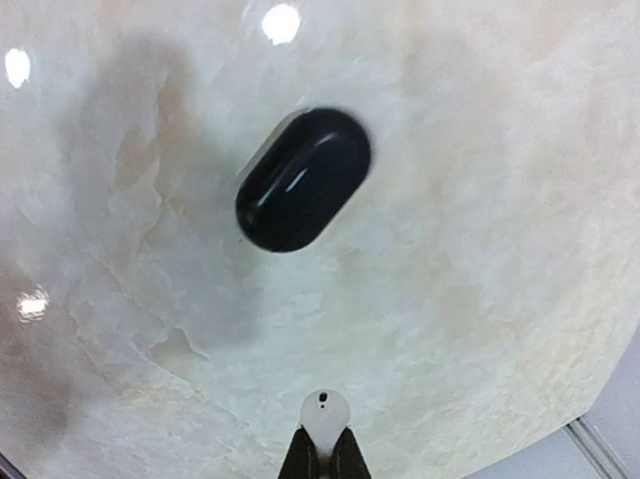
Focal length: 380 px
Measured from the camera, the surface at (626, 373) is 40 cm away.
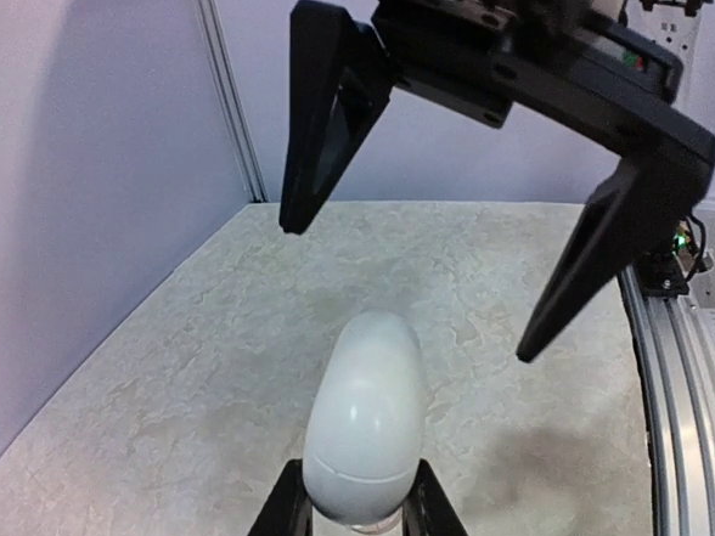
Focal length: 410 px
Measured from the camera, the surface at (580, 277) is 11 cm away.
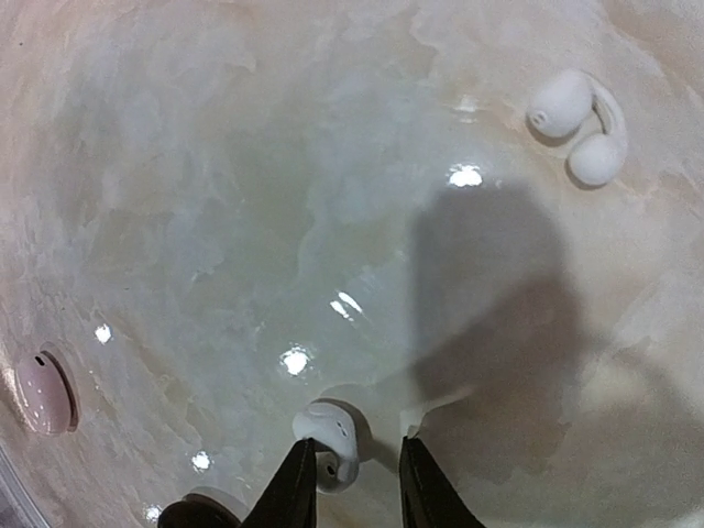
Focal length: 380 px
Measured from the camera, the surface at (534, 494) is 9 cm away.
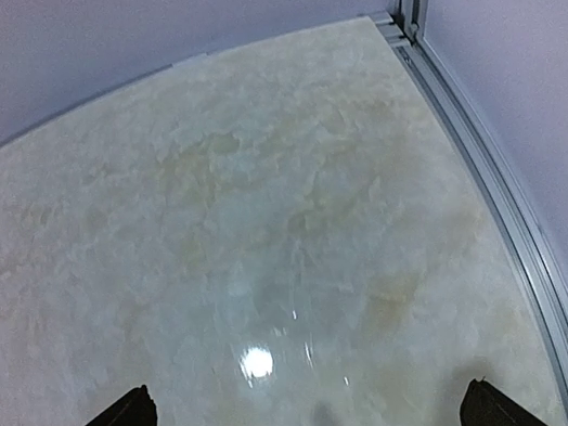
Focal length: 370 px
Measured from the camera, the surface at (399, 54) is 35 cm away.
